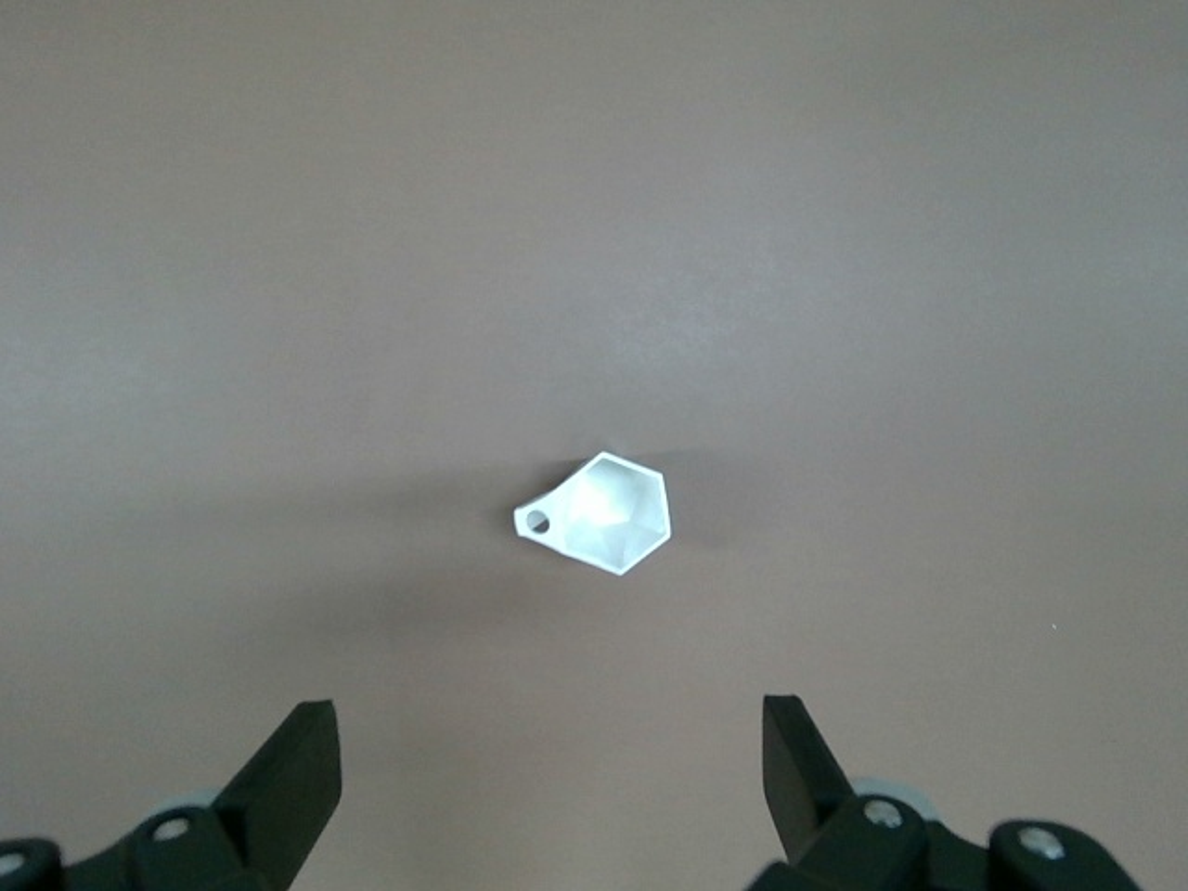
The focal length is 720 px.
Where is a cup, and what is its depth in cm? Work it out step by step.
Pixel: (609, 515)
Edge pixels: (549, 490), (669, 535)
Size in pixels = √((669 − 549)² + (535 − 490)²) = 128 px
Actual size ≈ 10.2 cm
Distance = focal length × actual size / size in pixels = 720 × 10.2 / 128 = 57.4 cm
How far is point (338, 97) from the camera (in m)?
0.567
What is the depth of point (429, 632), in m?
0.608
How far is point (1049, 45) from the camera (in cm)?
56.7
